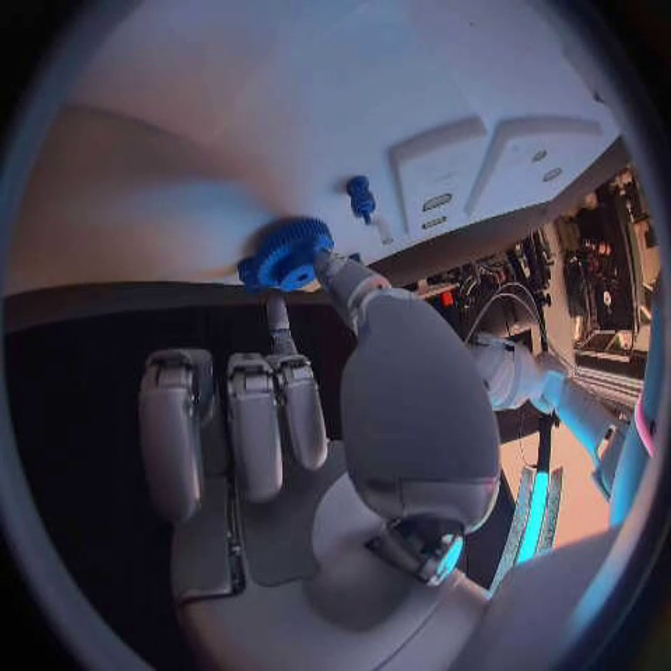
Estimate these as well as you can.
measured depth of the surface at (355, 182): 3.5 inches.
the surface at (445, 186) observed depth: 3.7 inches.
farthest of the surface at (460, 277) and the surface at (462, 167): The surface at (460, 277).
the surface at (361, 257) or the small blue peg near (362, 197) farther away: The surface at (361, 257).
lens-to-surface at (475, 193) distance: 4.2 inches.
viewer distance to the surface at (206, 256): 4.4 inches.
